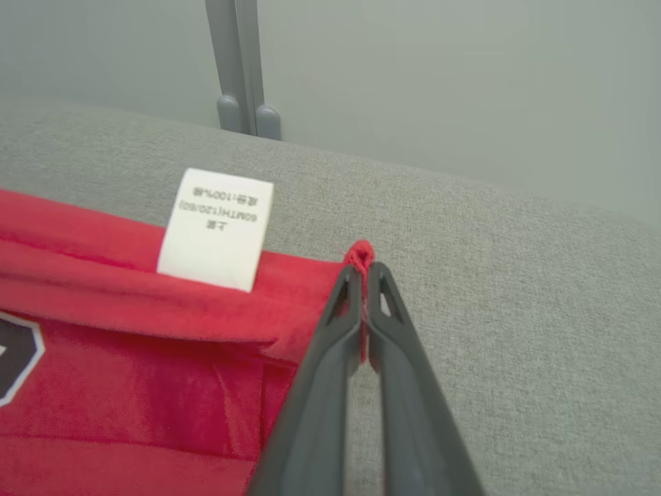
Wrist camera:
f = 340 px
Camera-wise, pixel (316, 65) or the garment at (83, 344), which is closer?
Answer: Closer: the garment at (83, 344)
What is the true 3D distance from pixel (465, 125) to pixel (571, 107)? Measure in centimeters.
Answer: Around 14.3 cm, point to point.
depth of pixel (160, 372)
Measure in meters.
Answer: I'd say 0.151 m.
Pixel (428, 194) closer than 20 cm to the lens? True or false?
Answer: False
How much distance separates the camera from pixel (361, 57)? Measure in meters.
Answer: Estimated at 0.473 m.
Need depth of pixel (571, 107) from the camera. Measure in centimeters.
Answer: About 45.0 cm from the camera.
